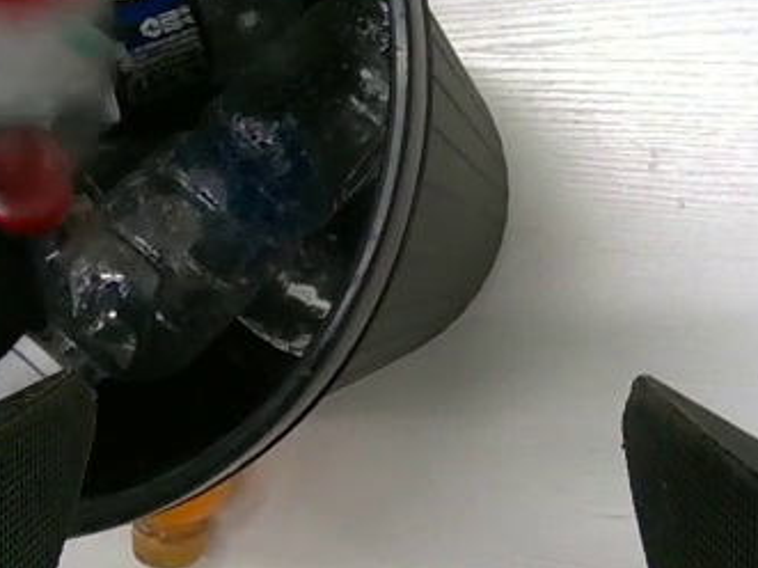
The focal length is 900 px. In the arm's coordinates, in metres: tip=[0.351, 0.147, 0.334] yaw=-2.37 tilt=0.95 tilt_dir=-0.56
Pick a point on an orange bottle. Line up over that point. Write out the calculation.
Orange bottle: at (170, 539)
Where the gripper would land: (578, 342)
Error right in the image ~ -0.218 m
Error up in the image ~ -0.112 m
Image right, in the arm's axes = (cos(yaw), sin(yaw)) = (cos(-2.37), sin(-2.37)) = (-0.717, -0.697)
Image up, in the arm's axes = (-sin(yaw), cos(yaw)) = (0.697, -0.717)
Move = error right * image right + error up * image up = -0.218 * (-0.717, -0.697) + (-0.112) * (0.697, -0.717) = (0.078, 0.232) m
Target = tip + move = (0.351, 0.147) + (0.078, 0.232) = (0.429, 0.379) m
Length of the move = sqrt(0.078**2 + 0.232**2) = 0.245 m
Already lined up (within 0.02 m)? 0.245 >= 0.02, so no
